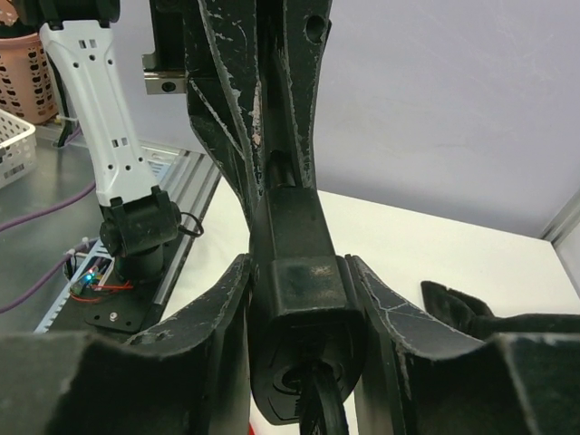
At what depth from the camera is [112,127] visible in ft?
1.45

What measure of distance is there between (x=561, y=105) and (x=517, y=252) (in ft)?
0.93

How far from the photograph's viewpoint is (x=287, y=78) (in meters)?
0.13

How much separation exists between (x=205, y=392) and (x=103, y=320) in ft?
1.64

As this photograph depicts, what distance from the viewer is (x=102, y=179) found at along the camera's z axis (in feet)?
1.47

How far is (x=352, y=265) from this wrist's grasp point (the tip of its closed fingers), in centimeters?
2.7

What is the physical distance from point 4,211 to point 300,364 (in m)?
0.67

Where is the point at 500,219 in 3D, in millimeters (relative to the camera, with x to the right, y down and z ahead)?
(457, 5, 823)

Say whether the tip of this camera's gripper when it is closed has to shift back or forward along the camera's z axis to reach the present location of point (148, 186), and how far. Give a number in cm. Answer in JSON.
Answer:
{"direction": "forward", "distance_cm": 32.4}

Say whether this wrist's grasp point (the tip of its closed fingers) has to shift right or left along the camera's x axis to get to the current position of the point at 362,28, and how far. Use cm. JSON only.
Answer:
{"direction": "right", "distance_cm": 11.0}

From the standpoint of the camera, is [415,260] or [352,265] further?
[415,260]

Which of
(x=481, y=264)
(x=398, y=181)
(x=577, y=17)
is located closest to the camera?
(x=577, y=17)

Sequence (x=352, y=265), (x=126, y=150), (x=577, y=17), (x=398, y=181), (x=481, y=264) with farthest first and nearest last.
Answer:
(x=398, y=181) → (x=481, y=264) → (x=577, y=17) → (x=126, y=150) → (x=352, y=265)

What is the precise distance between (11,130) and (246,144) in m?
0.69

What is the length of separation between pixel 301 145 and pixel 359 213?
62.7 cm

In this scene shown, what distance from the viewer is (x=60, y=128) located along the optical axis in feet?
2.54

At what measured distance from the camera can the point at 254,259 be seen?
12.3 centimetres

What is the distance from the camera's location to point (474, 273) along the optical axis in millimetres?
687

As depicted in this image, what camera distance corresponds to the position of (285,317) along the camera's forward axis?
0.296 ft

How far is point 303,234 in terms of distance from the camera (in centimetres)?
11.4

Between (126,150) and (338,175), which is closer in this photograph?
(126,150)

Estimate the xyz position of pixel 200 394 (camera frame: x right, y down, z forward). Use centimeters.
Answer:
(-1.4, 2.9, 6.3)

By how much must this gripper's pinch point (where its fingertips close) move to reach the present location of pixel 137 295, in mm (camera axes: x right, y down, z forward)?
(-211, 88, 387)

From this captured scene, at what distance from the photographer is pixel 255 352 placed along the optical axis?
98 millimetres

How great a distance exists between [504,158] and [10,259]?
32.66 inches

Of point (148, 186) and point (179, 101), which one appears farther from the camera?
point (179, 101)

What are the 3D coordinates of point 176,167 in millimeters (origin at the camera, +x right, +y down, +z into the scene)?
(-217, -96, 762)
